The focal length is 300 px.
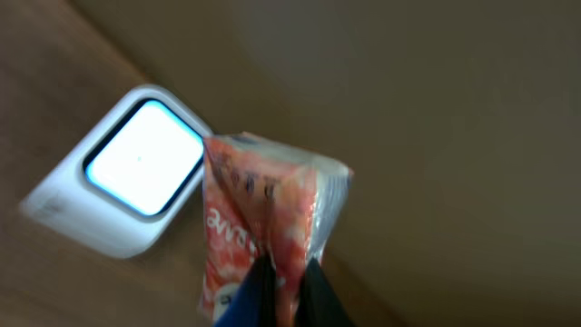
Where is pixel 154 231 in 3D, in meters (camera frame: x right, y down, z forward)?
(-0.109, 0.056, 0.241)

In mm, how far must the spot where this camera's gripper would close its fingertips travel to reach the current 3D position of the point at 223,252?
26

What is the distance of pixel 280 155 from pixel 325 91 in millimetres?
199

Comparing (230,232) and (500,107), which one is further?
(500,107)

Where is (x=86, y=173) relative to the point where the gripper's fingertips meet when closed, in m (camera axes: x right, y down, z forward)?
(-0.146, -0.027, 0.117)

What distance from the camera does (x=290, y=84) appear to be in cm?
28.3

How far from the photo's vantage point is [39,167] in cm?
24.6

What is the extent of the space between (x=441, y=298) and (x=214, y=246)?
0.534 meters

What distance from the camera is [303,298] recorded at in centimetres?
7.7

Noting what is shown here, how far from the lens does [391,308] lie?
0.603 m

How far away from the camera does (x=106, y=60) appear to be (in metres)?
0.310

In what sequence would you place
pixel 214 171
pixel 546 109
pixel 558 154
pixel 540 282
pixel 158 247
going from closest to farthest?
pixel 214 171 → pixel 546 109 → pixel 558 154 → pixel 158 247 → pixel 540 282

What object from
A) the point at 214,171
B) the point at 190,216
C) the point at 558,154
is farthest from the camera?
the point at 190,216

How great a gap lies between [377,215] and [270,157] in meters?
0.332

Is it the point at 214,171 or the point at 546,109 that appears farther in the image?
the point at 546,109

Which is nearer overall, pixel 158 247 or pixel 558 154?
pixel 558 154

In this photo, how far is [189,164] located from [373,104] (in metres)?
0.174

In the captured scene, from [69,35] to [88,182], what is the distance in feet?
0.571

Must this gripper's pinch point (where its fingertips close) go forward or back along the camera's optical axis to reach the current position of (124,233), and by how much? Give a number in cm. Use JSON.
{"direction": "forward", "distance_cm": 13.3}

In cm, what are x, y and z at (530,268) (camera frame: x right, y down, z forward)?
(31.0, 13.5, 37.2)

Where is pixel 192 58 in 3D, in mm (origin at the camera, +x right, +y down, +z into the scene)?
(-94, -103, 292)

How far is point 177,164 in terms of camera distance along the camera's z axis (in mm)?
252

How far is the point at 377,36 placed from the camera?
0.224m

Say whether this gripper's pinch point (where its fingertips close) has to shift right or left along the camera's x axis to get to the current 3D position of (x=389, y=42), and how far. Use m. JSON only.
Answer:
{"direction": "right", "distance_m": 0.078}

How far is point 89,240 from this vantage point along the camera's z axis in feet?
0.767

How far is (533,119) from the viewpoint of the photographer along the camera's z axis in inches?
9.01

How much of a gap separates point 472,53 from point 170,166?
0.814 feet
